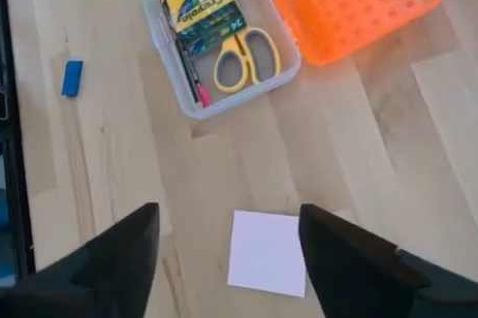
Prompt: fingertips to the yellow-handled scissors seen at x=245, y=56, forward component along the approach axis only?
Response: 29.0 cm

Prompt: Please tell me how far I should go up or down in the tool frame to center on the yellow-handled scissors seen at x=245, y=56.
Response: 3.5 cm up

